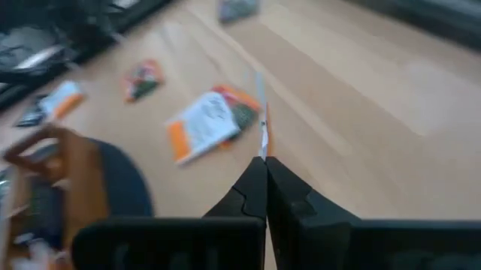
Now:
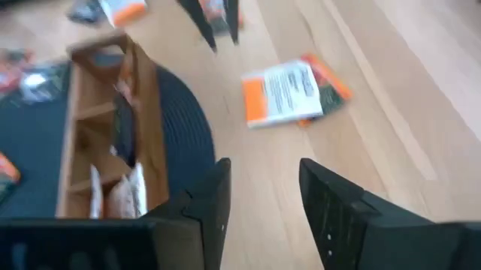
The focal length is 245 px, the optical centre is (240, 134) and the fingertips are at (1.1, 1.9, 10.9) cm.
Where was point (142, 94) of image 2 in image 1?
[73, 173]
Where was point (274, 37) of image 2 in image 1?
[188, 81]
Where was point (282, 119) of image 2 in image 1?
[205, 148]
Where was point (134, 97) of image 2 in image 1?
[62, 177]
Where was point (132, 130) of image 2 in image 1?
[57, 209]
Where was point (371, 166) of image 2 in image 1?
[296, 160]
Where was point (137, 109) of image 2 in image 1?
[64, 188]
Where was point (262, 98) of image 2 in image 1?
[185, 135]
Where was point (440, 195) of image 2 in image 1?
[358, 166]
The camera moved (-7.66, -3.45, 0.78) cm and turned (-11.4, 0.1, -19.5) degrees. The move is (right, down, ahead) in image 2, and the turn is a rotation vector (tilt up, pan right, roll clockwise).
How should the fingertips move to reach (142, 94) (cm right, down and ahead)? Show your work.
Same point in image 1: (73, 173)
Lens distortion: small
Corrected for the turn = (73, 173) rotated by (11.4, -0.1, 19.5) degrees = (75, 66)
Shift in x = 75 - 142 = -67 px
Pixels from centre = 75 - 240 = -165 px
Depth = (focal length * move right - pixels from centre * move ahead) / shift = (245 * (-7.66) - (-165) * 0.78) / (-67) = (-1876.7 - (-128.7)) / (-67) = -1748 / (-67) = 26.1 cm
Right of the camera = (x - centre x) * depth / focal length = (142 - 240) * 26.1 / 245 = -10.4 cm
Down from the camera = (y - centre y) * depth / focal length = (94 - 134) * 26.1 / 245 = -4.3 cm
From the fingertips = (right, down, depth) - fingertips = (-10.4, -4.3, 26.1) - (1.1, 1.9, 10.9) = (-11.5, -6.2, 15.2) cm
Would closing now pinch that exact spot? no
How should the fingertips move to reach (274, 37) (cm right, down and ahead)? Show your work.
Same point in image 1: (188, 81)
Lens distortion: small
Corrected for the turn = (188, 81) rotated by (11.4, -0.1, 19.5) degrees = (215, 12)
Shift in x = 215 - 274 = -59 px
Pixels from centre = 215 - 240 = -25 px
Depth = (focal length * move right - pixels from centre * move ahead) / shift = (245 * (-7.66) - (-25) * 0.78) / (-59) = (-1876.7 - (-19.5)) / (-59) = -1857.2 / (-59) = 31.5 cm
Right of the camera ≈ 4.5 cm
Down from the camera ≈ -12.7 cm
From the fingertips = (right, down, depth) - fingertips = (4.5, -12.7, 31.5) - (1.1, 1.9, 10.9) = (3.4, -14.6, 20.6) cm
Would closing now pinch that exact spot? no
